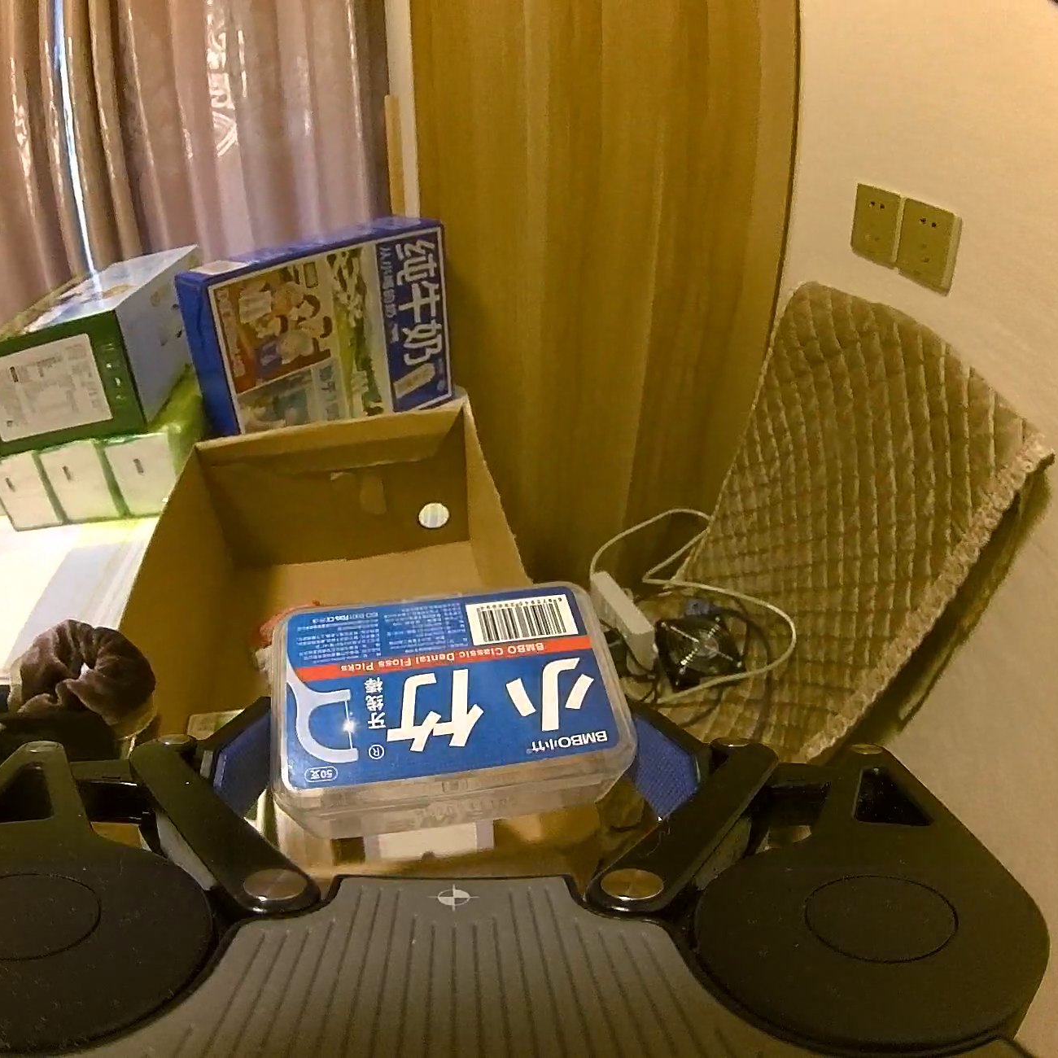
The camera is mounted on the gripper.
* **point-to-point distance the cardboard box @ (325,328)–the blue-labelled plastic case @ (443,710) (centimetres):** 54.5
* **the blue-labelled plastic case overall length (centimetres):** 7.4
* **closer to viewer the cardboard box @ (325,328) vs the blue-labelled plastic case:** blue-labelled plastic case
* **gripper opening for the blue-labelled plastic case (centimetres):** 5.2
